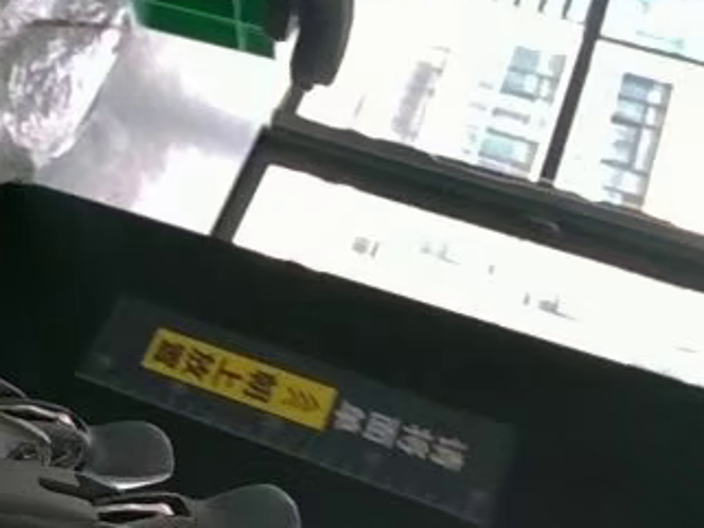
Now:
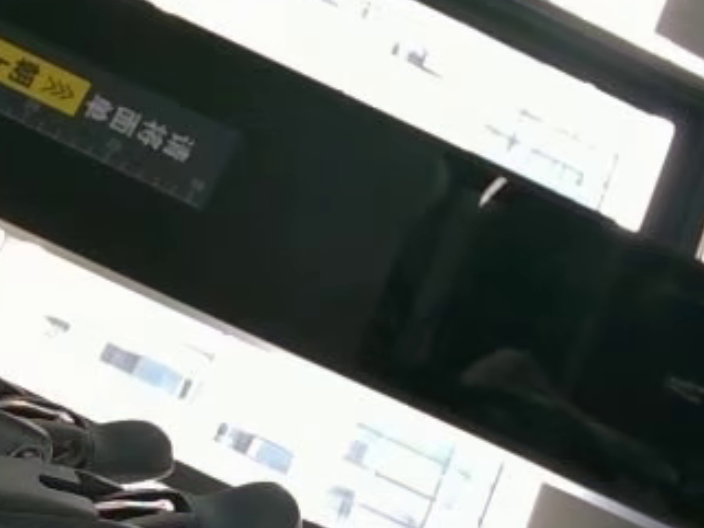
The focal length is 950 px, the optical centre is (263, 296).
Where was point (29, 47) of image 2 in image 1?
[261, 356]
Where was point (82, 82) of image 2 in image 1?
[326, 389]
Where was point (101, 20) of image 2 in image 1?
[338, 318]
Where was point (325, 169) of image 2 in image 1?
[629, 460]
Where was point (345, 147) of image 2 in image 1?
[647, 431]
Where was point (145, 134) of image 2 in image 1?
[407, 442]
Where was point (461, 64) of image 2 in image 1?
[606, 305]
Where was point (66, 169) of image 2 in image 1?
[321, 493]
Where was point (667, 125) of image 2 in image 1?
out of view
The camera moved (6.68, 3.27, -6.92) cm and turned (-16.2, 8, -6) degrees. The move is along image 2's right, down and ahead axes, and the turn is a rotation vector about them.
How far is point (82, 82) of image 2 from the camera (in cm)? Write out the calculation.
Same point in image 1: (326, 389)
Lens distortion: small
With the camera's turn undone = (326, 389) rotated by (16.2, -8, 6) degrees = (197, 117)
Parallax in x = 197 - 82 = 115 px
Pixels from centre = 197 - 263 = -66 px
Depth = (focal length * move right - pixels from centre * move ahead) / parallax = (950 * 6.68 - (-66) * (-6.92)) / 115 = (6346 - 456.72) / 115 = 5889.28 / 115 = 51.2 cm
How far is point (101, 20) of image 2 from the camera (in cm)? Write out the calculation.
Same point in image 1: (338, 318)
Lens distortion: small
With the camera's turn undone = (338, 318) rotated by (16.2, -8, 6) degrees = (216, 45)
Parallax in x = 216 - 101 = 115 px
Pixels from centre = 216 - 263 = -47 px
Depth = (focal length * move right - pixels from centre * move ahead) / parallax = (950 * 6.68 - (-47) * (-6.92)) / 115 = (6346 - 325.24) / 115 = 6020.76 / 115 = 52.4 cm
